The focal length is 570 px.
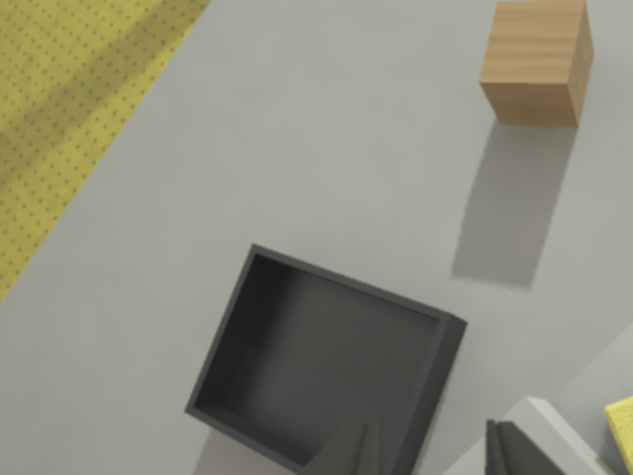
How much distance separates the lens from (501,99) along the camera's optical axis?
0.29 m

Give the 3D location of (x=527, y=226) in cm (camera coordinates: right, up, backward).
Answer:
(11.3, 0.6, -28.9)

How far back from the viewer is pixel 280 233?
1.238ft

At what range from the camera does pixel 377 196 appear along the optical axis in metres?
0.35

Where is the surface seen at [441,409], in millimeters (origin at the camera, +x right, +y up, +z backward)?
(66, -90, -285)

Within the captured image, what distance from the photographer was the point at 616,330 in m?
0.25

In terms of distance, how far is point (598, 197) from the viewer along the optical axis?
0.895 ft

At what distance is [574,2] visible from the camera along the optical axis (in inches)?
10.43

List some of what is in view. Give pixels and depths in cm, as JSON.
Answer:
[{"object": "tray", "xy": [325, 367], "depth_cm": 32.7}, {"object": "block", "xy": [538, 62], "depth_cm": 26.6}]

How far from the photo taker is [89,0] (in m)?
2.06

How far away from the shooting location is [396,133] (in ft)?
1.15
